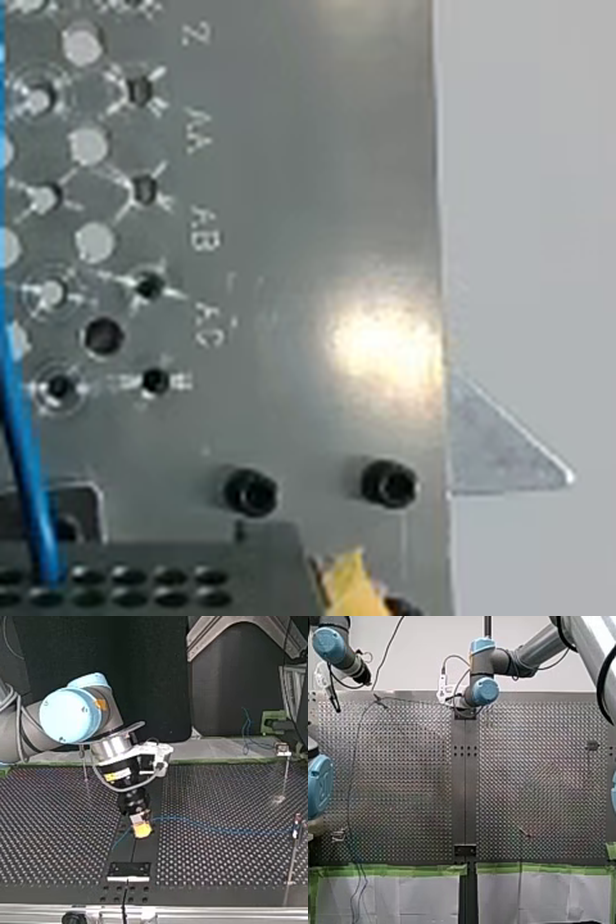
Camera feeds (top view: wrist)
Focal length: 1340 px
If I'm looking through this camera, how far away is the spot at column 529, row 126? Roughly is fine. Say it as you would aloud. Thirty-two centimetres.
how far away is the spot at column 368, row 95 from the spot at column 520, row 368
Roughly is fine. Say it as you would aloud. Seven centimetres.
Estimate the camera's range to the spot at column 252, row 417. Roughly is fine. Say it as you would aloud. Twenty-eight centimetres.
The spot at column 368, row 95: less than 70 centimetres from camera? Yes or no? Yes.
